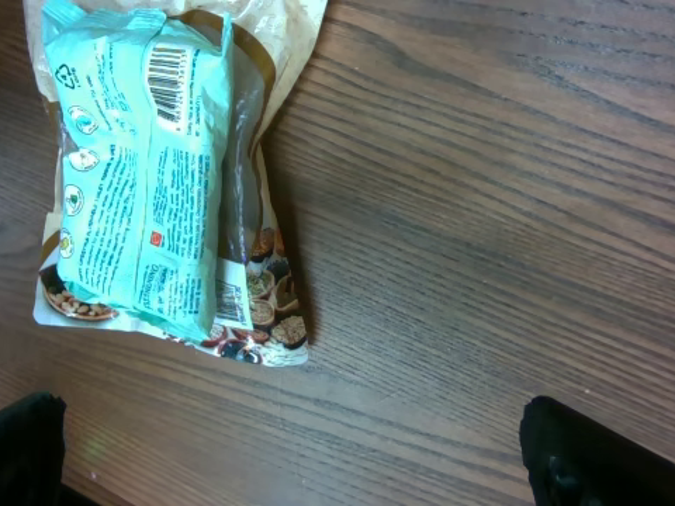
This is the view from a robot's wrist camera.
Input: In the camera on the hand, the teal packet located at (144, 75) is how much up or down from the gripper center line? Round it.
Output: Around 6 cm up, I think.
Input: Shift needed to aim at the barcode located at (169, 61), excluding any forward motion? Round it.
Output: 5 cm left and 7 cm up in the end effector's frame.
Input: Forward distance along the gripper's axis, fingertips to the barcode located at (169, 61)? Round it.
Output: Around 9 cm forward.
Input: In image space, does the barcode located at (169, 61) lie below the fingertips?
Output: No.
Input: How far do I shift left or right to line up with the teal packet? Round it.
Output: Probably 5 cm left.
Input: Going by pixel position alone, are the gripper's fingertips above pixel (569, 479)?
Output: Yes.
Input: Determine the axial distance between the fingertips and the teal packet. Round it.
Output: About 9 cm, forward only.
